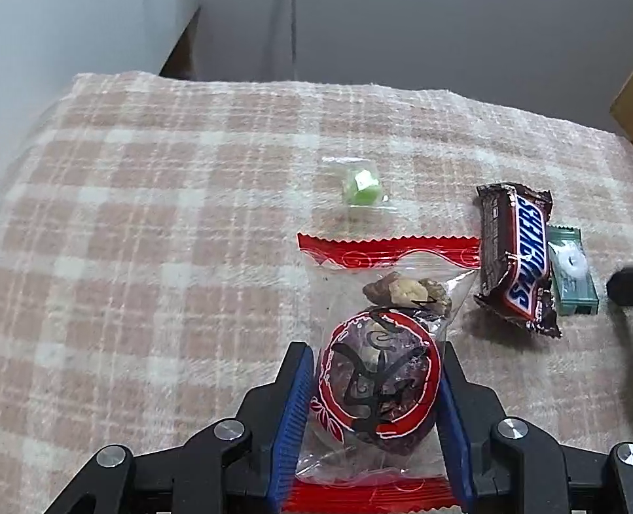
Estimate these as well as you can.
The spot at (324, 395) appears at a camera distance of 9.6 centimeters.
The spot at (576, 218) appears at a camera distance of 18.7 centimeters.
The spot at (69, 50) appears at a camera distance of 22.5 centimeters.
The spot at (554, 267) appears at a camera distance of 16.2 centimeters.
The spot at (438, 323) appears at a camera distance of 10.3 centimeters.
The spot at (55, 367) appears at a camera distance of 12.8 centimeters.
